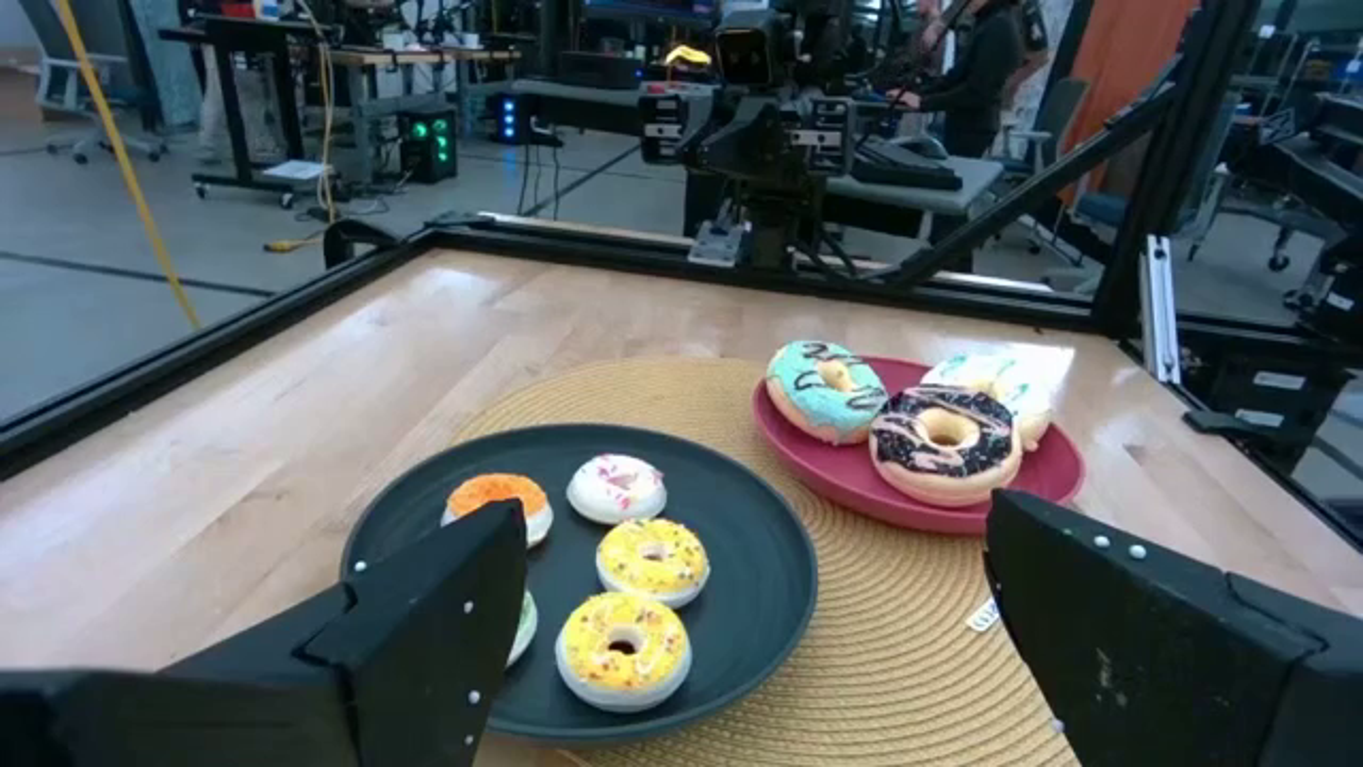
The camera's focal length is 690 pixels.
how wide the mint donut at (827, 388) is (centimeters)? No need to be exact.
approx. 8 cm
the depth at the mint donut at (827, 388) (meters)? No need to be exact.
approx. 0.43 m
